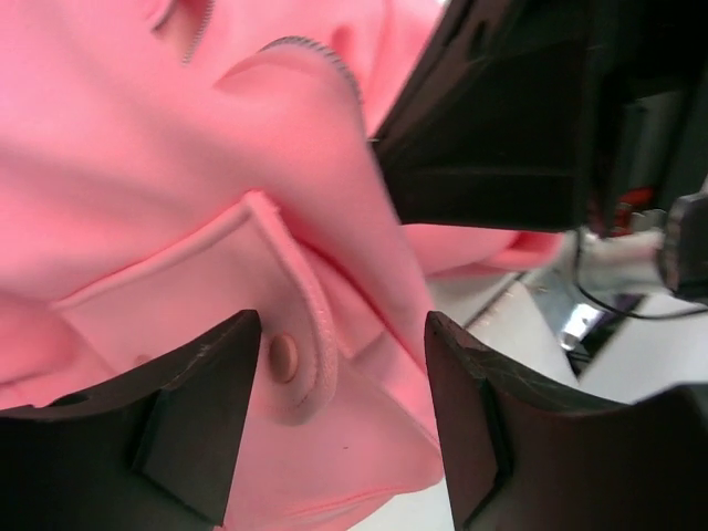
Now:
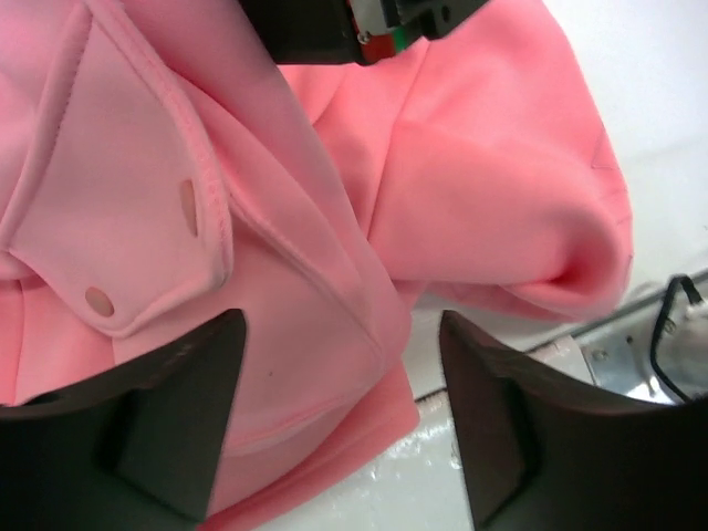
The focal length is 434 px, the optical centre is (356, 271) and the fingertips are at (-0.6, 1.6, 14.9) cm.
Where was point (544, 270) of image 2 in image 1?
[504, 242]
